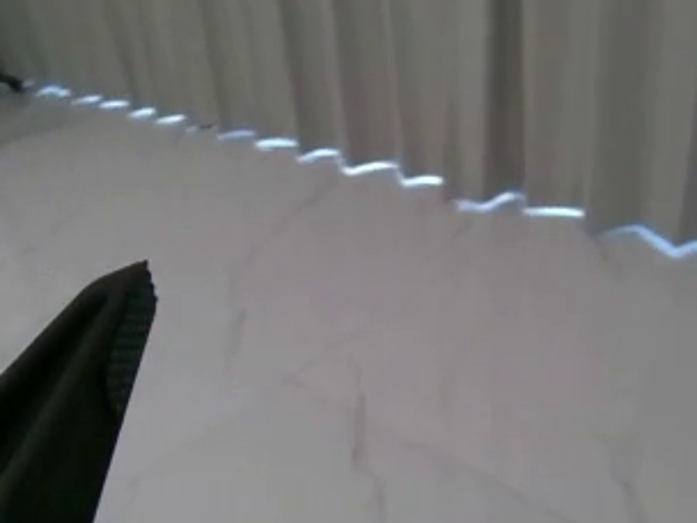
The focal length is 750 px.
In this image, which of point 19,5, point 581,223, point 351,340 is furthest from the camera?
point 19,5

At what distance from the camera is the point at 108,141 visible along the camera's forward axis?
2.287 meters

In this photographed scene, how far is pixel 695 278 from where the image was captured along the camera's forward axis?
1.364 m

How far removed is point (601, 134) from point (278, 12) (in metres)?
0.849

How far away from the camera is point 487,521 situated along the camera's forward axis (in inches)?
37.91

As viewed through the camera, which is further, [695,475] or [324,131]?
[324,131]

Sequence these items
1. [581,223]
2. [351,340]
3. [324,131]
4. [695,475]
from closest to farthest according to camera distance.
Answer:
1. [695,475]
2. [351,340]
3. [581,223]
4. [324,131]

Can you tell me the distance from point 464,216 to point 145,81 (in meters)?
1.254

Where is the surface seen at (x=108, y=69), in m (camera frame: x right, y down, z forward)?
(-0.779, -0.623, 2.500)

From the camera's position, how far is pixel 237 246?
65.08 inches

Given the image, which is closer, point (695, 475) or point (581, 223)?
point (695, 475)

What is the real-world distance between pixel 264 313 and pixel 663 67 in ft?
2.831

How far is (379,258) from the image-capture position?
5.052 feet

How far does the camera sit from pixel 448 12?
158.3cm

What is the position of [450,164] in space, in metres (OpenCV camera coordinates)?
(0.236, -0.222, 1.722)

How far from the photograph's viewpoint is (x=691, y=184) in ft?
4.594

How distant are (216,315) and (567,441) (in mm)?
702

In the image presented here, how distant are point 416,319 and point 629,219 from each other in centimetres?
52.4

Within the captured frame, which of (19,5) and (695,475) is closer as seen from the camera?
(695,475)

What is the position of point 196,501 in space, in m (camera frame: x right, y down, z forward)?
(-0.213, 0.337, 1.034)

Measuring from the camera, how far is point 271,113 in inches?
81.23

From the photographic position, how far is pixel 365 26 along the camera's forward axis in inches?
68.16

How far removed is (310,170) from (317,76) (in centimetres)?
23.3
